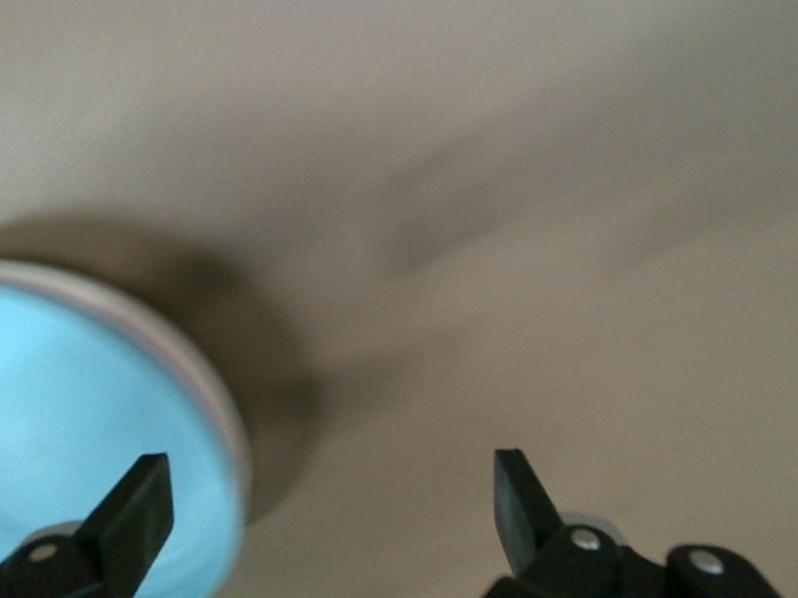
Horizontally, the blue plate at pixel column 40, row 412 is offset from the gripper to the left.
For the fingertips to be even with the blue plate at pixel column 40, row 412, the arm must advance 3 in.
